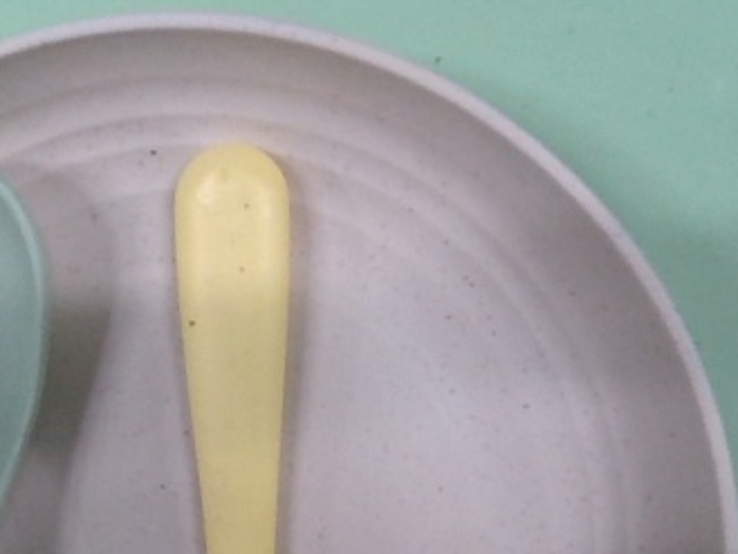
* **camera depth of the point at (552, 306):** 0.169 metres
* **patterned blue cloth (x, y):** no patterned blue cloth in this image
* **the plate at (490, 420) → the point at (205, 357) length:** 0.058 metres
